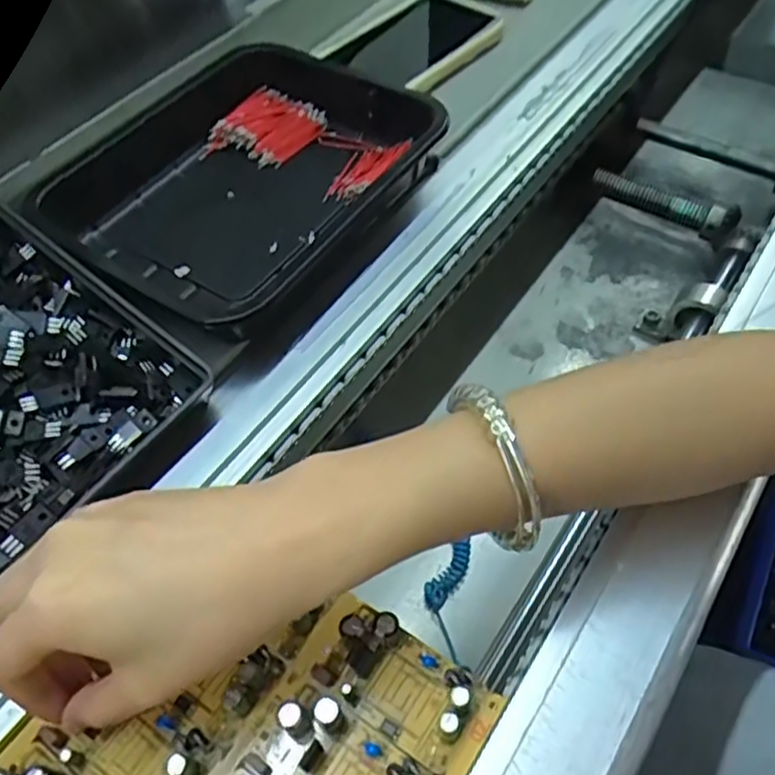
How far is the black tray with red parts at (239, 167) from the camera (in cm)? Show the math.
Edges: (32, 216), (446, 112)
Actual size ≈ 25.7 cm
Size in pixels = sqrt((446 - 32)^2 + (216 - 112)^2) = 427 px
Focal length ≈ 700 px
Distance = focal length * actual size / size in pixels = 700 * 25.7 / 427 = 42.1 cm
